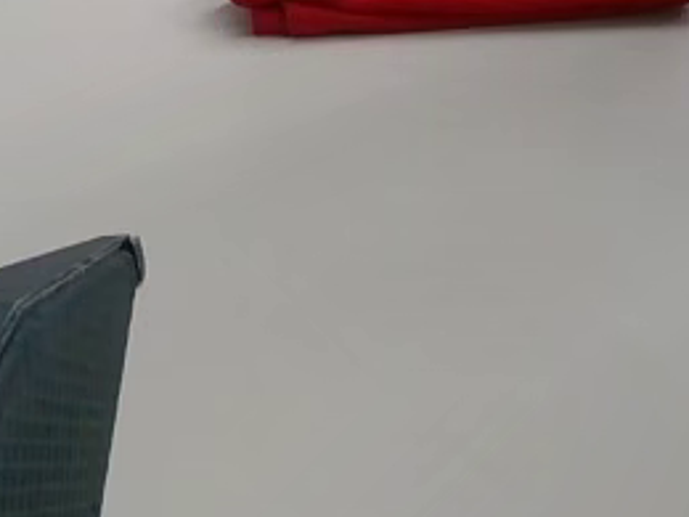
Q: How far do you reckon point (361,245) is from point (404,171), in cm?
A: 5.0
Q: Which is closer to where the photo was taken from, point (404,171) or point (147,88)?
A: point (404,171)
Q: Tell me how far into the scene point (109,330) sits, measured from the camera. (in cm)
A: 9.4
Q: What is the depth value of point (361,245), in cm?
A: 30.6
Q: Is point (351,210) less than 60 cm from the camera? Answer yes or no.
A: Yes
Q: Tell me the distance between the camera and point (367,250). (in cm)
A: 30.3
Q: Find the depth of point (589,173). (in cm)
A: 34.3
Q: Find the distance between point (147,88) and point (109,330). (in cm)
A: 32.8
